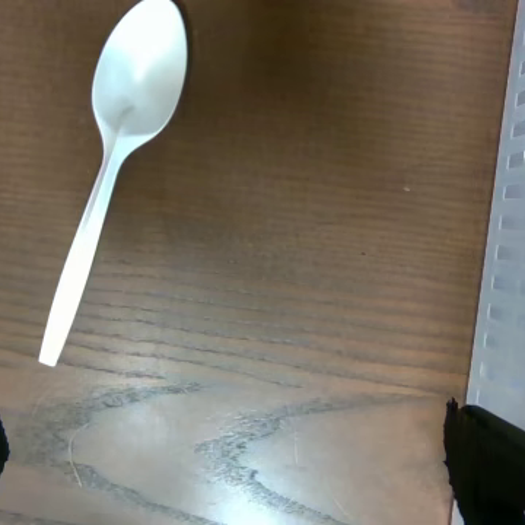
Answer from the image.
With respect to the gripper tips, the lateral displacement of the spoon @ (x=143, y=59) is 1.3in to the left.
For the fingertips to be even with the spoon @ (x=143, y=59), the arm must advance 6.0in.
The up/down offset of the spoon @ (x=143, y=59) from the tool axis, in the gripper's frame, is 2.4in up.
